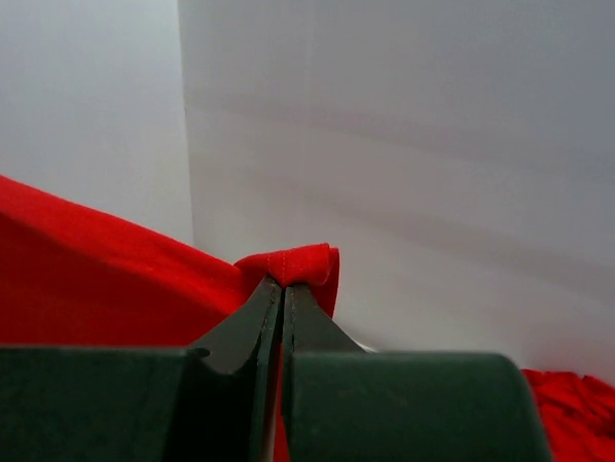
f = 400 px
Guess how far the spot at (x=81, y=59) is from the lens. Answer: about 83.8 cm
Tell me the distance from the camera to the spot at (x=527, y=280). Answer: about 77.3 cm
For the spot at (x=566, y=186) and the spot at (x=459, y=248), which is farther from the camera? Answer: the spot at (x=459, y=248)
Please tell me whether the spot at (x=413, y=55) or the spot at (x=494, y=343) is farther from the camera. Answer: the spot at (x=494, y=343)
From where this photo was taken, how far away is the spot at (x=15, y=78)? Answer: about 74.8 cm
What is the true 3D distance from the spot at (x=527, y=280) to the spot at (x=566, y=186)? Answer: about 19.4 cm
